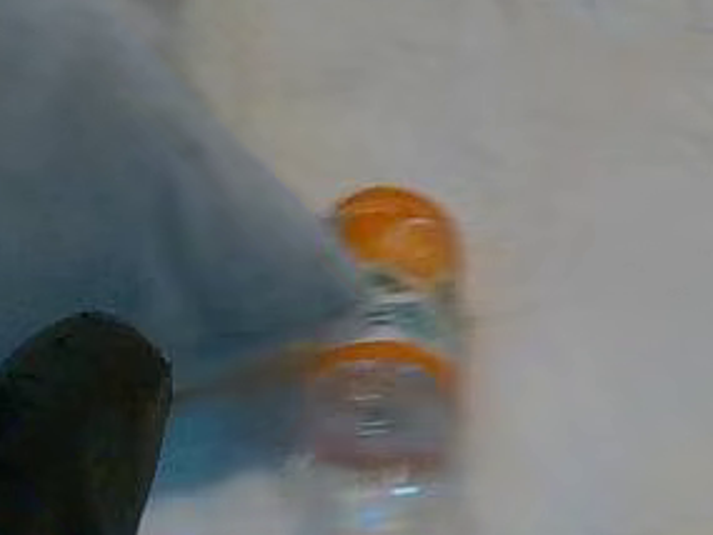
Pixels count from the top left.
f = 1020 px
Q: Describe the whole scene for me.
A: A blurry view shows a clear plastic bottle with orange parts near the middle, against a pale background. A large grey-blue shape, hard to identify, fills the upper left. A dark rounded gripper finger pokes in at the lower left.
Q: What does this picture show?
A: It's a blurry close-up of a clear bottle with an orange top, beside a grey-blue shape and a dark gripper finger.
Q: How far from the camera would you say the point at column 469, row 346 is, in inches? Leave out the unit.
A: 15.8
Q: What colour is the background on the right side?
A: It's off-white.
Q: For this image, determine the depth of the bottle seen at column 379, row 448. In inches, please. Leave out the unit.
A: 12.4
